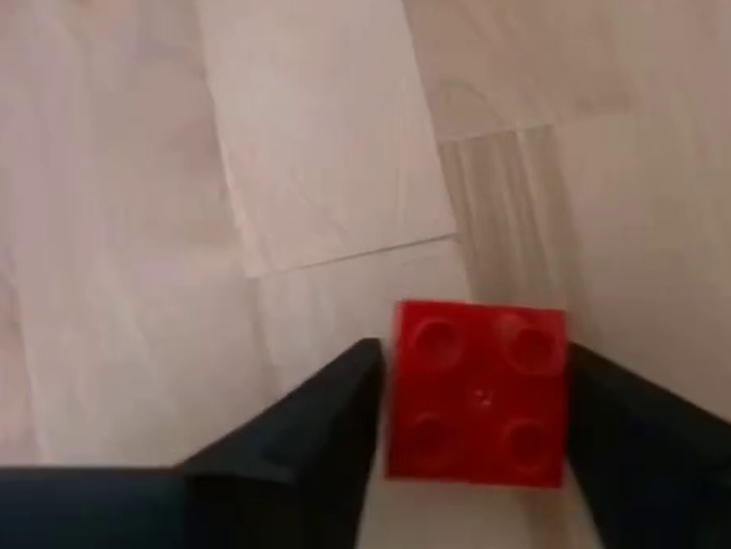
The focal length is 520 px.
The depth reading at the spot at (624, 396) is 0.074 m.
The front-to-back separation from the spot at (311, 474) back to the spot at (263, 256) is 0.059 m.
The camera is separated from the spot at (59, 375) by 0.117 m.
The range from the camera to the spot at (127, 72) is 0.128 m.
